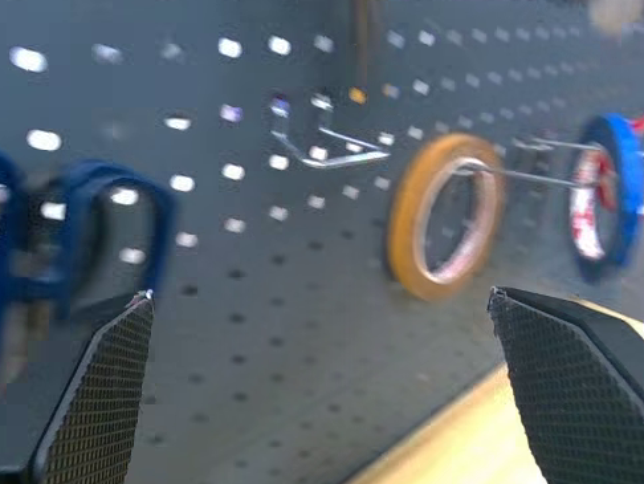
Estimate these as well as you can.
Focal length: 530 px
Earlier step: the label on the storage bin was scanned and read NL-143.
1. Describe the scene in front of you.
A dark pegboard with rows of holes fills most of the view, with metal hooks holding a roll of orange-yellow tape and a roll of blue tape. A blurry dark blue object is on the left, and a light wood-coloured surface is at the lower right. Your two dark, textured gripper fingers reach in from the lower corners.
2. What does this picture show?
It shows a dark pegboard with rolls of tape hanging on metal hooks, seen between your two gripper fingers.
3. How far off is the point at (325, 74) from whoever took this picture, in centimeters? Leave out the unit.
22.0
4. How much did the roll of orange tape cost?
Can't tell from a photo.
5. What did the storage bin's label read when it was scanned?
The storage bin's label read NL-143.
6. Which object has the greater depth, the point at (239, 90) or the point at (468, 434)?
point at (468, 434)
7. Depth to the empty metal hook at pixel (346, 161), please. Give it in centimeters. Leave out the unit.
24.1
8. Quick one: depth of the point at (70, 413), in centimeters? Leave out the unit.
6.2
